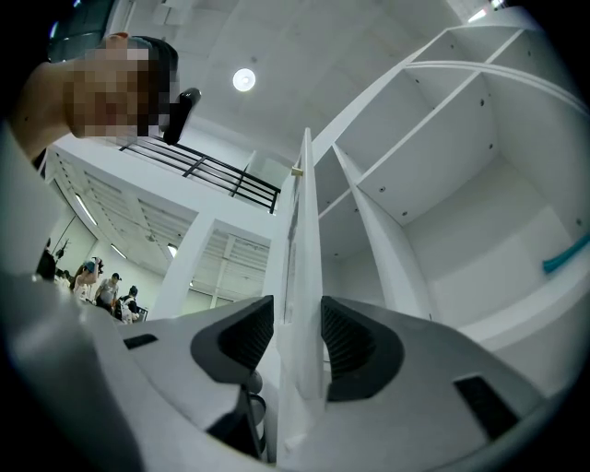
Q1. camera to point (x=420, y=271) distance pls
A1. 0.291 m.

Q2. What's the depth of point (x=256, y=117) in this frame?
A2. 2.879 m.

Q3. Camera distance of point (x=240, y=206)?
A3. 1.997 m.

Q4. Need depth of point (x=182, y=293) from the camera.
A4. 1.081 m.

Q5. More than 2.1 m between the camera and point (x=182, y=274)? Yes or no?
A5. No.

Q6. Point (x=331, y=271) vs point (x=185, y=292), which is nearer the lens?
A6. Point (x=331, y=271).

